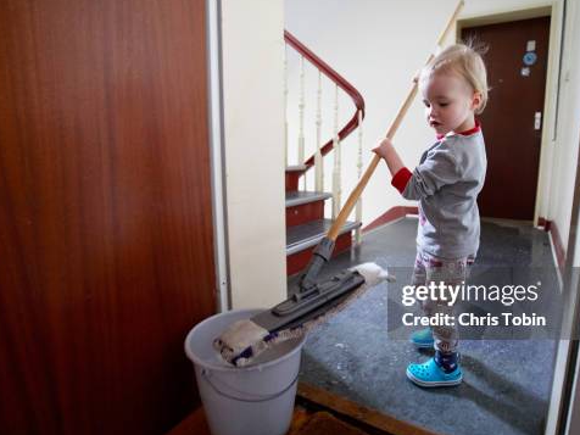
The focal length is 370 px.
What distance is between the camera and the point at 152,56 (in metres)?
0.76

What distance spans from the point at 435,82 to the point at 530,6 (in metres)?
2.63

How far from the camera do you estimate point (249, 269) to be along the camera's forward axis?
1.06 metres

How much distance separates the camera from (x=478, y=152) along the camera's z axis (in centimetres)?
95

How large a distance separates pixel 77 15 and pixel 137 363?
653 millimetres

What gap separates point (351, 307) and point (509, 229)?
1976mm

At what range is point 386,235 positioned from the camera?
9.18 feet

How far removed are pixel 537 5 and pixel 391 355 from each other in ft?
9.85

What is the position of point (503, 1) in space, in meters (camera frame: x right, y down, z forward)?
(1.71, -1.72, 2.84)

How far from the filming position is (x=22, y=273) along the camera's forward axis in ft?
1.97

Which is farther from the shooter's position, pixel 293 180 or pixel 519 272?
pixel 293 180

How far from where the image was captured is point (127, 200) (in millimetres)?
741

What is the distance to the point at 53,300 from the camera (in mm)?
642

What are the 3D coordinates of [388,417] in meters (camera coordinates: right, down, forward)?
(0.24, 0.50, 0.90)

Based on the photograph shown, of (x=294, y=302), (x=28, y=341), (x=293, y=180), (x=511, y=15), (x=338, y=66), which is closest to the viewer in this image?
(x=28, y=341)

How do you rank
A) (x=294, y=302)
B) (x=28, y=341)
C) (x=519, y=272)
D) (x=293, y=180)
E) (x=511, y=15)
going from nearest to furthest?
(x=28, y=341), (x=294, y=302), (x=519, y=272), (x=293, y=180), (x=511, y=15)

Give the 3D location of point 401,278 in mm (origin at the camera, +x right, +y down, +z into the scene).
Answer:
(572, 311, 1846)

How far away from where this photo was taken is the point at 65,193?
65cm

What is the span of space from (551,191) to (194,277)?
9.32 feet

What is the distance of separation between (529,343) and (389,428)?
708mm

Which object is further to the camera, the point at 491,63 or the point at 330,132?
the point at 330,132

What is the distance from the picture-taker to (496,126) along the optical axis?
10.1 ft

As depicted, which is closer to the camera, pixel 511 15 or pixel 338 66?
pixel 511 15
